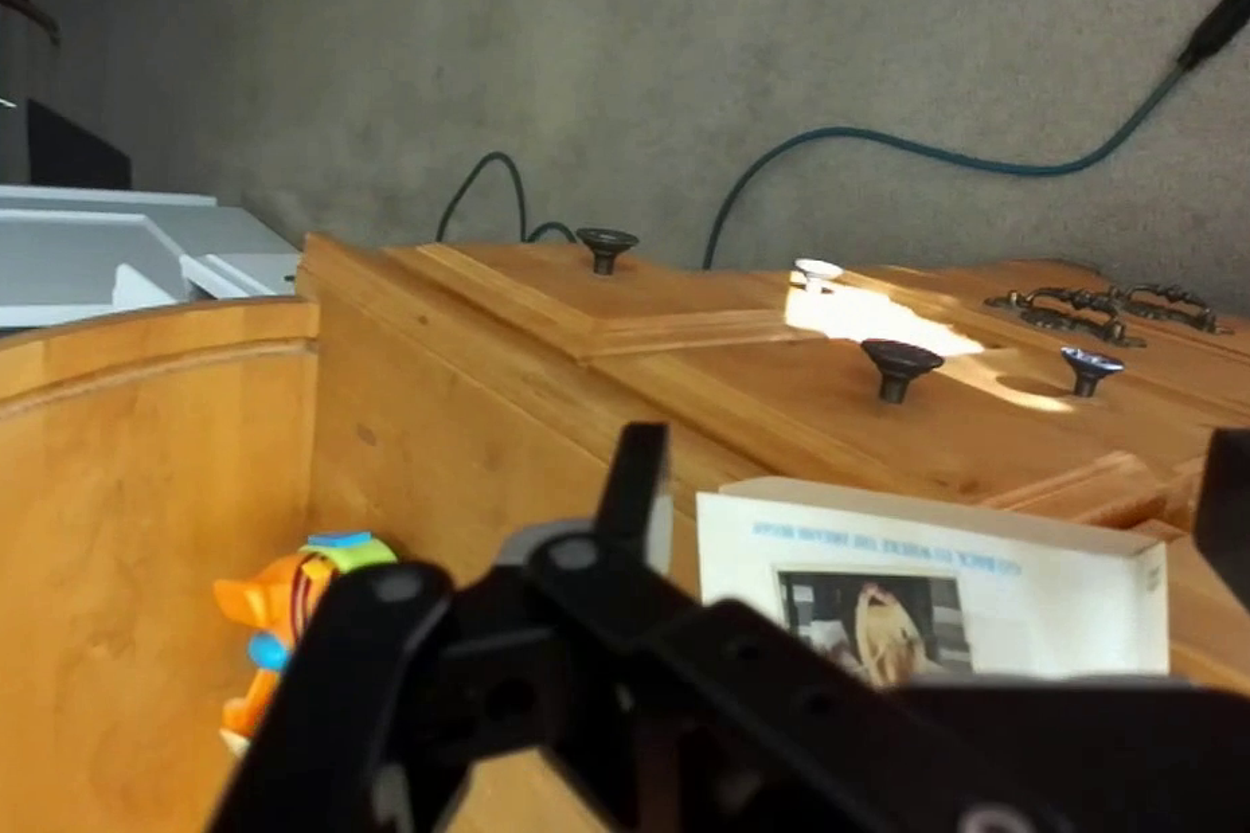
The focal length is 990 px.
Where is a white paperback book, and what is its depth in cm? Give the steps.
Position in the image: (920, 586)
Edge pixels: (700, 562), (1167, 632)
Size in pixels = sqrt((1167 - 700)**2 + (632 - 562)**2) = 472 px
Actual size ~ 10.1 cm
Depth = focal length * actual size / size in pixels = 990 * 10.1 / 472 = 21.2 cm
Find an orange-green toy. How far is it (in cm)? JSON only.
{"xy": [269, 602], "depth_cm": 37.5}
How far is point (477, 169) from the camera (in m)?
1.86
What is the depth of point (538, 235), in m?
1.73
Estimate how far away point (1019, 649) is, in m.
0.19
